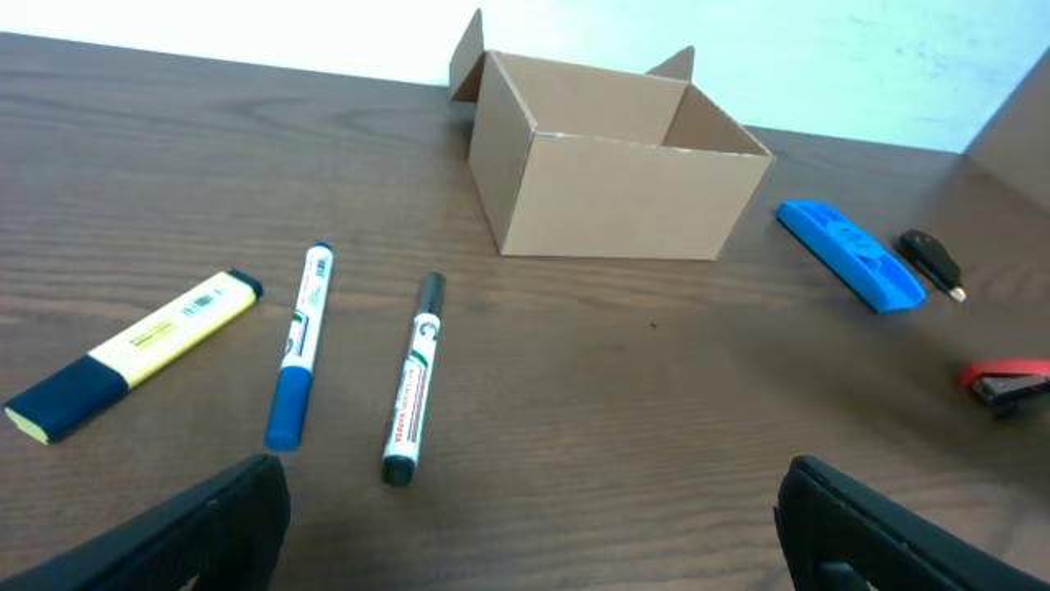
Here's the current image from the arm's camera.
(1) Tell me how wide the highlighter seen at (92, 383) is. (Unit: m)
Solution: 0.025 meters
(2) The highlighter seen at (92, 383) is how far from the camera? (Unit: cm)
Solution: 22.8 centimeters
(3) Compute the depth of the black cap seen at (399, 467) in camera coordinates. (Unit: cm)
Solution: 23.7 centimeters
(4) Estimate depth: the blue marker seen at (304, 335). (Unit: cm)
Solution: 27.5 centimeters
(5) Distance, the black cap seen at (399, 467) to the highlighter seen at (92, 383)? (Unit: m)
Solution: 0.137 meters
